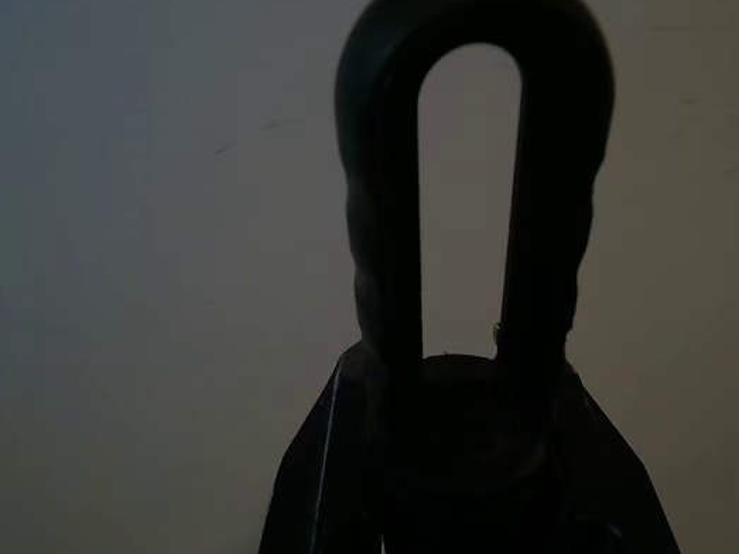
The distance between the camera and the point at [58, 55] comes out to 24 centimetres.
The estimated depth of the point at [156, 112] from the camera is 26 centimetres.
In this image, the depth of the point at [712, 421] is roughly 40 centimetres.
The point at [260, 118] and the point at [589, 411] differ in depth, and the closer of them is the point at [589, 411].
